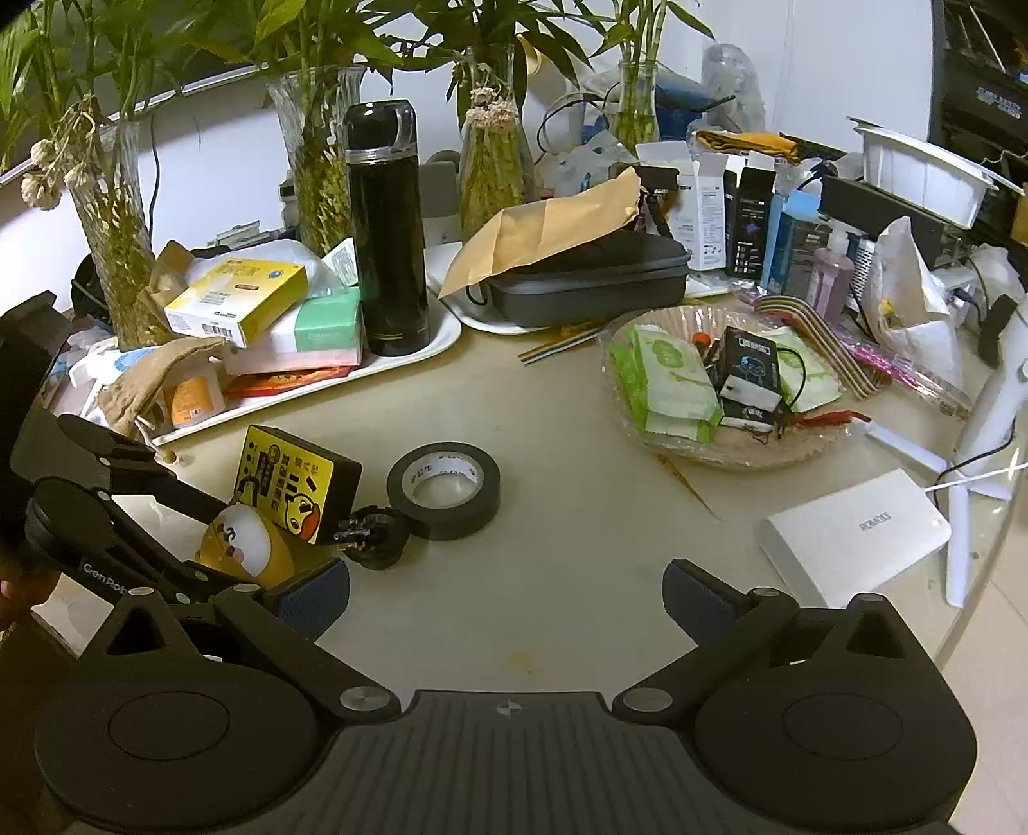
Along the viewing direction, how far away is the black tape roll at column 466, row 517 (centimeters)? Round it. Approx. 28 centimeters.
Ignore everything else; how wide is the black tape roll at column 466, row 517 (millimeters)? Approx. 71 millimeters.
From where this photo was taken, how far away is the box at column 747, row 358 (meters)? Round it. Approx. 0.35 meters.
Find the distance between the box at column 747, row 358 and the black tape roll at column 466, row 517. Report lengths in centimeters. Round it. Approx. 26 centimeters.
